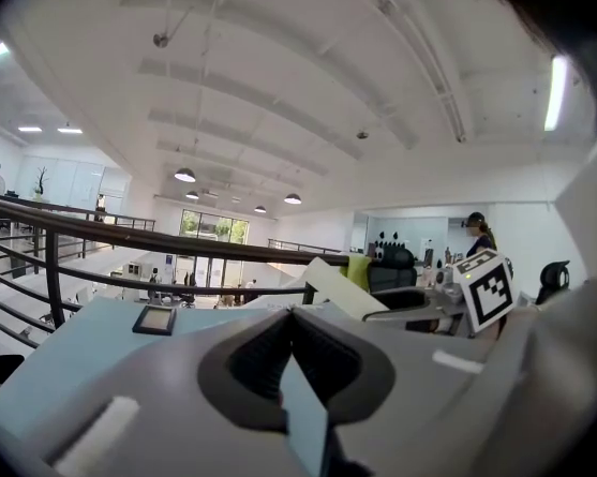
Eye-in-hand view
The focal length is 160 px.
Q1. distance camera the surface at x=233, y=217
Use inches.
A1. about 246.8 inches

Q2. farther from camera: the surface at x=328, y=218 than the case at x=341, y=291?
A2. yes

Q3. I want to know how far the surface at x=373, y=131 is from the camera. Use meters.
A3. about 3.105 meters

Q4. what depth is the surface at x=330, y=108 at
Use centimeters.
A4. about 271.0 centimeters

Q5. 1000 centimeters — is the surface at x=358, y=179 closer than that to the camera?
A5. yes

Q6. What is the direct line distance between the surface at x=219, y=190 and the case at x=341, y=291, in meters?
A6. about 6.853 meters

